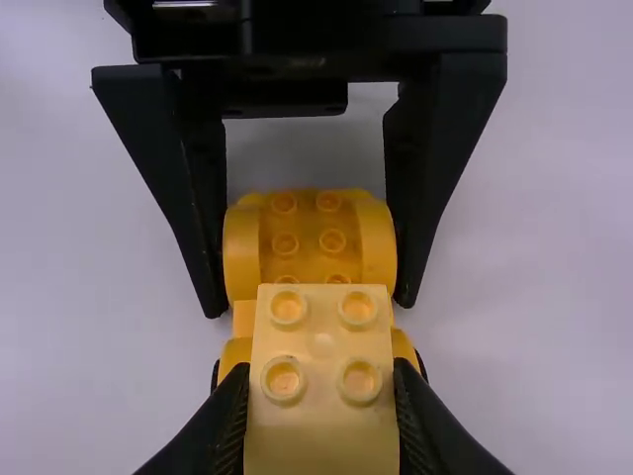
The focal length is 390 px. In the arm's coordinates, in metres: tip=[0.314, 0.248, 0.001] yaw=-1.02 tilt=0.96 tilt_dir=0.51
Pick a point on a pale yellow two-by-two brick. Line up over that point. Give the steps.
Pale yellow two-by-two brick: pixel (322, 336)
Going straight down, the gripper lands at: (320, 384)
Offset right in the picture ~ 0.001 m
Offset up in the picture ~ 0.009 m
Picture right, in the arm's axes = (cos(yaw), sin(yaw)) = (cos(-1.02), sin(-1.02)) = (0.523, -0.852)
Picture up, in the arm's axes = (-sin(yaw), cos(yaw)) = (0.852, 0.523)
Move = offset right * picture right + offset up * picture up = 0.001 * (0.523, -0.852) + 0.009 * (0.852, 0.523) = (0.008, 0.004) m
Target = tip + move = (0.314, 0.248) + (0.008, 0.004) = (0.322, 0.252) m
Length of the move = sqrt(0.008**2 + 0.004**2) = 0.009 m
Already lined up (within 0.02 m)? 0.009 < 0.02, so yes
